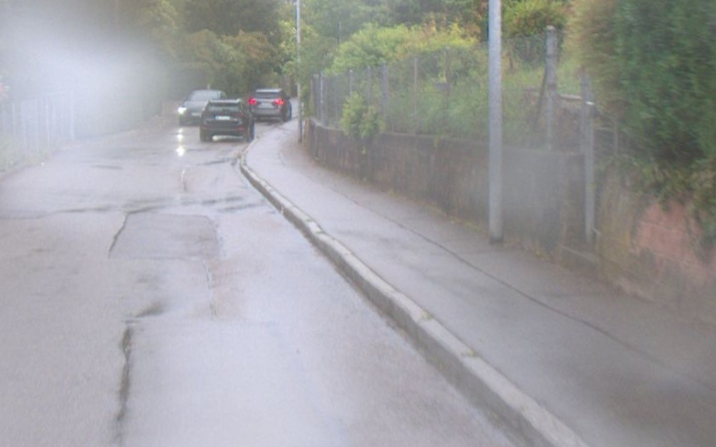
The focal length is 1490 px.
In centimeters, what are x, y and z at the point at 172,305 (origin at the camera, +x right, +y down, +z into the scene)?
(-143, 61, 1150)

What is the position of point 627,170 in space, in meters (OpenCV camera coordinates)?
(2.01, -0.38, 11.30)

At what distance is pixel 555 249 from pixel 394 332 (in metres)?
3.66

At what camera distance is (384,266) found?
12.9m

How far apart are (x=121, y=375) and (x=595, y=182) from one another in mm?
4799

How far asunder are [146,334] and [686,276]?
3.60 meters

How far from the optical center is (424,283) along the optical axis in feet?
37.4

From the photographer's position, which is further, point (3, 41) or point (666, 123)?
point (3, 41)

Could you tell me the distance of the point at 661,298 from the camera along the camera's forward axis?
33.9 ft

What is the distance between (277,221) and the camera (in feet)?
60.8

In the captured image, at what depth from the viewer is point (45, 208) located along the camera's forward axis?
793 inches

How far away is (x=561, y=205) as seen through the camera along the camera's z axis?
1329 centimetres

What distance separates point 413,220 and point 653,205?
6361mm

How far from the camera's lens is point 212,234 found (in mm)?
16825

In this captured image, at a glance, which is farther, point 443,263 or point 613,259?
point 443,263

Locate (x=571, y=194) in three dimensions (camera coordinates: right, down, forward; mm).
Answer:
(1827, -244, 12951)

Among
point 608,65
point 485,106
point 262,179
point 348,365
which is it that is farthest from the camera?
point 262,179

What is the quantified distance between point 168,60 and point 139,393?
5562 cm

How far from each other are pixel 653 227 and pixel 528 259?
2.40m

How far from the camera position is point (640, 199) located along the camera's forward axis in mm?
11024

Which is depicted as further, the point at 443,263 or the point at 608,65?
the point at 443,263

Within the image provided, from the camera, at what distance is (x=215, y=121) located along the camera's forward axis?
51.6 m

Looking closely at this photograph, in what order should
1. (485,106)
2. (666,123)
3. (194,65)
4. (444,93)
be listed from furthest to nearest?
(194,65) > (444,93) > (485,106) > (666,123)
